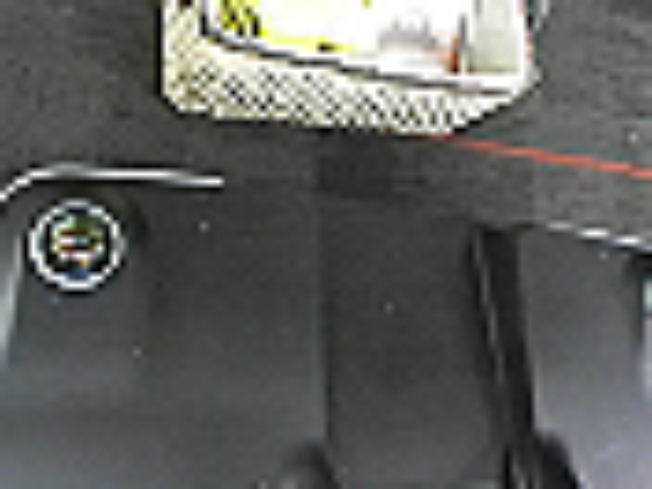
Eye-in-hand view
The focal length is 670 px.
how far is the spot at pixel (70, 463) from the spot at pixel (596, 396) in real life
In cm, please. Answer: roughly 43.0 centimetres
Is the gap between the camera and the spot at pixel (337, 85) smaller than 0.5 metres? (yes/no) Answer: no
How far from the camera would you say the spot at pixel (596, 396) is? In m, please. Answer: roughly 0.580 metres
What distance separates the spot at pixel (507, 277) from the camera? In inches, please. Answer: roughly 23.1 inches
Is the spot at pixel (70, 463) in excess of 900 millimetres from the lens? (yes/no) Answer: no
